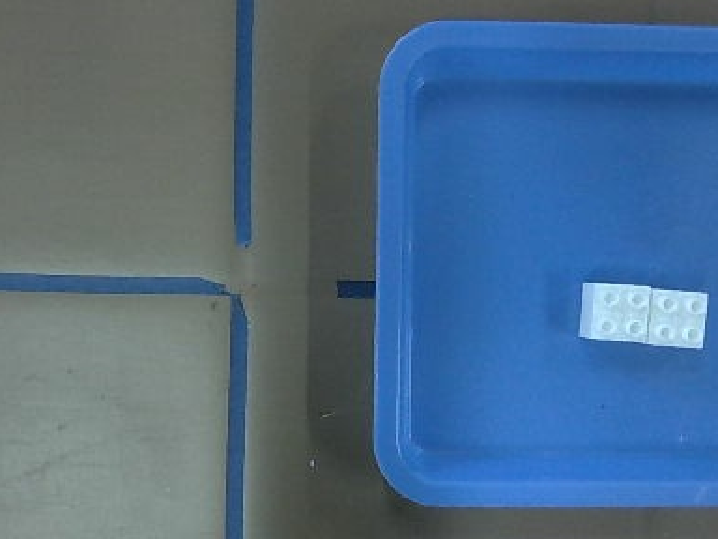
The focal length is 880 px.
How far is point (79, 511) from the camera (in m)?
0.504
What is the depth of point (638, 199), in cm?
49.9
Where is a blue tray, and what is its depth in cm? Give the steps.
Position in the image: (711, 160)
Edge pixels: (631, 27), (631, 504)
Span in the image = 504 - 27 = 477 px
Real span: about 25.7 cm
Depth = focal length * real span / span in the image = 880 * 25.7 / 477 = 47.4 cm
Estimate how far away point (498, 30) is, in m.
0.468
